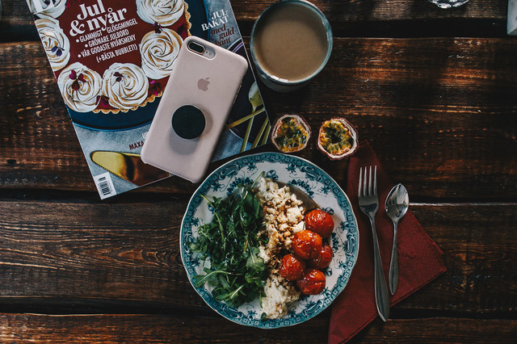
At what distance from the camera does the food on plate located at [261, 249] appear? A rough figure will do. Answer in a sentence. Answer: From where the picture was taken, the food on plate located at [261, 249] is about 0.54 m away.
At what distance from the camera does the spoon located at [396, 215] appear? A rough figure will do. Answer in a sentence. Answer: From where the picture was taken, the spoon located at [396, 215] is about 0.57 m away.
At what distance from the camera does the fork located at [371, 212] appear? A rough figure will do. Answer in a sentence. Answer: From where the picture was taken, the fork located at [371, 212] is about 0.57 m away.
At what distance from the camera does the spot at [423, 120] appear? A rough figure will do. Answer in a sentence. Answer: From where the picture was taken, the spot at [423, 120] is about 0.58 m away.
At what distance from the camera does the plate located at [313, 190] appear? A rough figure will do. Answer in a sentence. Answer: From where the picture was taken, the plate located at [313, 190] is about 0.56 m away.
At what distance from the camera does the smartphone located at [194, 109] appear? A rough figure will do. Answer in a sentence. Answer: From where the picture was taken, the smartphone located at [194, 109] is about 0.54 m away.
